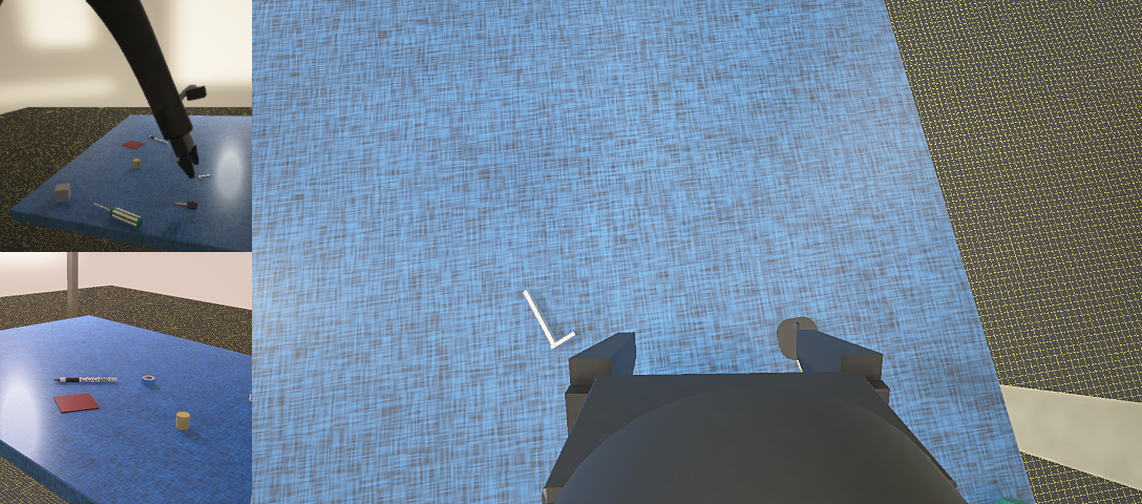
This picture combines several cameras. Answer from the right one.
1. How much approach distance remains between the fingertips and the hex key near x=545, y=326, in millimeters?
approximately 59 mm
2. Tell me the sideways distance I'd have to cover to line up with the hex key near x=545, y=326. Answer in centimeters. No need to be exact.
left 9 cm
